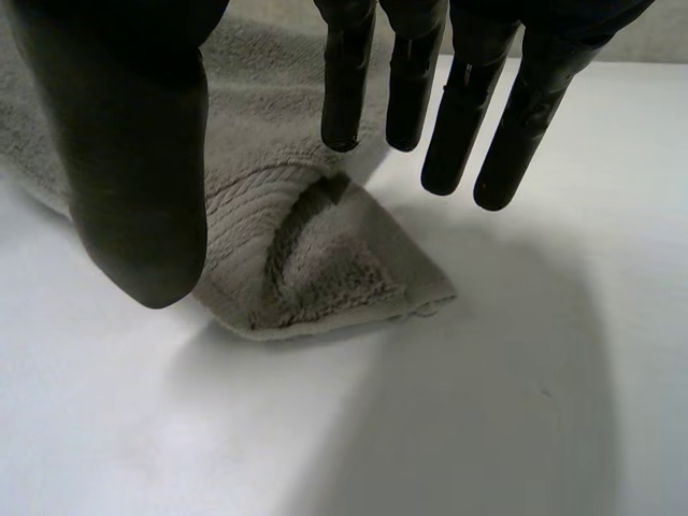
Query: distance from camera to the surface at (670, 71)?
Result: approx. 510 millimetres
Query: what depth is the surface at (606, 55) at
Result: approx. 577 millimetres
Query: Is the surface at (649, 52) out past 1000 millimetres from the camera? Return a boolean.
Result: false
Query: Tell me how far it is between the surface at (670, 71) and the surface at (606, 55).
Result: approx. 91 millimetres
